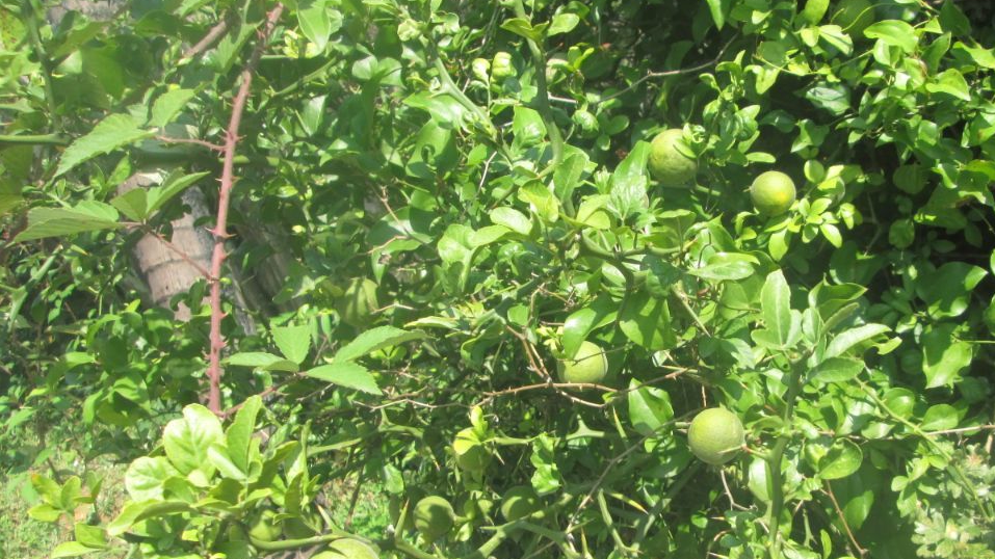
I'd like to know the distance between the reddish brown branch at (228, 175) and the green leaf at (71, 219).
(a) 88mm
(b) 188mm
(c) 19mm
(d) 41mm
(a)
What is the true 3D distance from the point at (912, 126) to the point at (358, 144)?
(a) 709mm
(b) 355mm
(b)
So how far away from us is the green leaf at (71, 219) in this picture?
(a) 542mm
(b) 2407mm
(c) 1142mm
(a)
